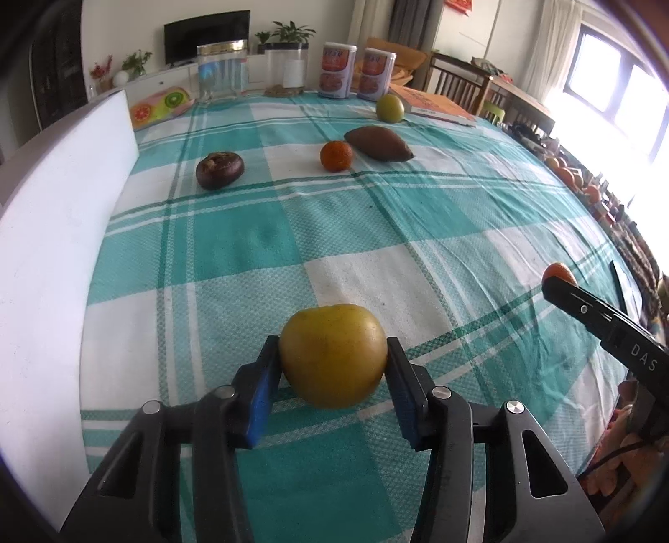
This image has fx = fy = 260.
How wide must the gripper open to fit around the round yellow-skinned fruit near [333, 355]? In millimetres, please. 44 millimetres
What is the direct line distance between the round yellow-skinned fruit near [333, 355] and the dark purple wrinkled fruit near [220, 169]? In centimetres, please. 18.4 centimetres
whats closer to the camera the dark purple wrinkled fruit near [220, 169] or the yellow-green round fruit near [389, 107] the dark purple wrinkled fruit
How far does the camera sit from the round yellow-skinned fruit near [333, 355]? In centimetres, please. 9.3 centimetres
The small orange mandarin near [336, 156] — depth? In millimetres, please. 227 millimetres
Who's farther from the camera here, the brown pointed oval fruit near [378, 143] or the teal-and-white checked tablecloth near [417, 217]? the brown pointed oval fruit
